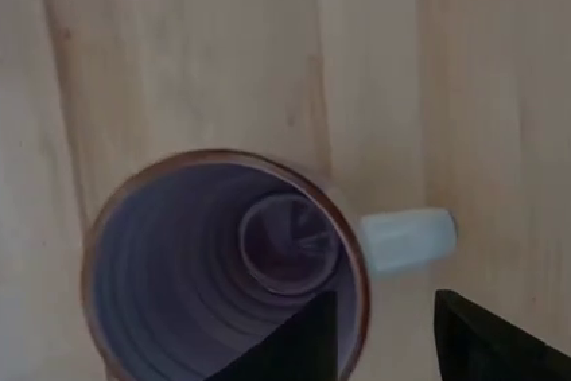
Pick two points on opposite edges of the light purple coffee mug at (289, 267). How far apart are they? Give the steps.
True size ≈ 10.3 cm
Opposite edges: (82, 273), (421, 264)
Size in the image = √((421 - 82)² + (273 - 264)²) = 339 px
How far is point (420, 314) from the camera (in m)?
0.228
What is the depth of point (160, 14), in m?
0.214
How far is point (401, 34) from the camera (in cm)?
20.7
